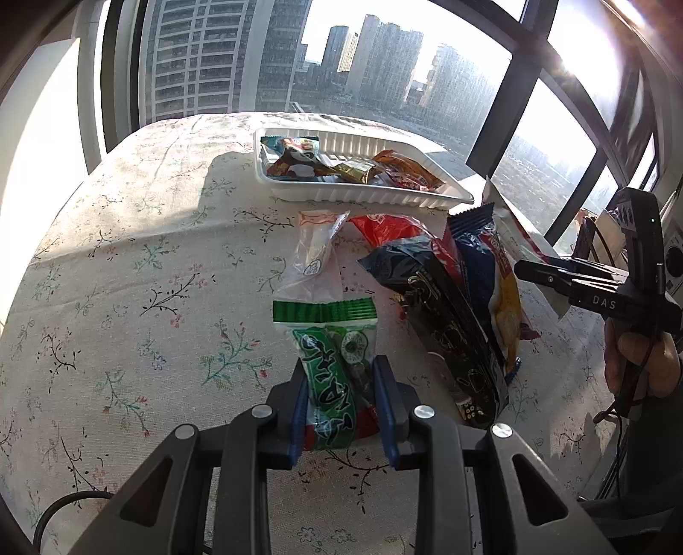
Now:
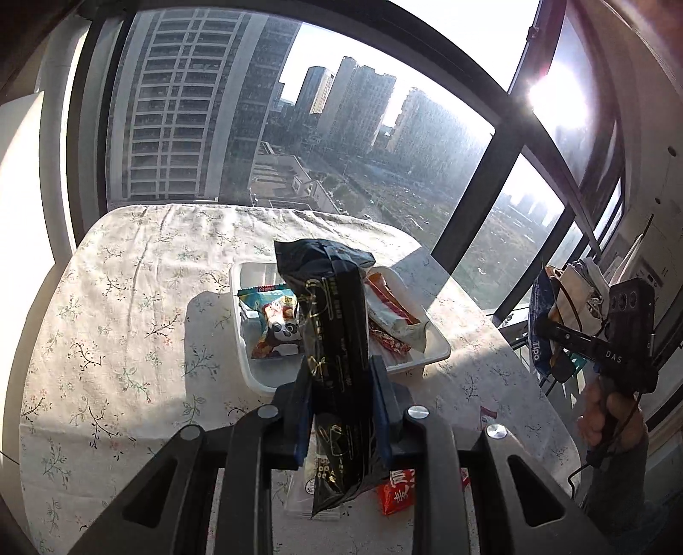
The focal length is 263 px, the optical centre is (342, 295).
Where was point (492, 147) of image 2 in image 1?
[510, 72]
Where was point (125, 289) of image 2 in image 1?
[156, 158]
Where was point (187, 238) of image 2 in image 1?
[217, 128]
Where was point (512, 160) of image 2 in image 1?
[530, 85]
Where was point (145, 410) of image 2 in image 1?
[153, 219]
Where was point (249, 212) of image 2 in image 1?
[275, 115]
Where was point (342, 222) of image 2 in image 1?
[367, 124]
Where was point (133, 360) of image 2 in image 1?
[153, 192]
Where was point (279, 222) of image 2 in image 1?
[305, 120]
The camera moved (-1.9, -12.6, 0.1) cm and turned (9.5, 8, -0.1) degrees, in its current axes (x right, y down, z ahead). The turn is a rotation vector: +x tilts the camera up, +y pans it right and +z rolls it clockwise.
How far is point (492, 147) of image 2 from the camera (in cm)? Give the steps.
Same point in image 1: (510, 72)
Lens distortion: too large to triangulate
Estimated depth ≈ 57.5 cm
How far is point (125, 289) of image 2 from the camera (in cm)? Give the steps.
Same point in image 1: (156, 158)
Lens distortion: too large to triangulate
Estimated depth ≈ 22.3 cm
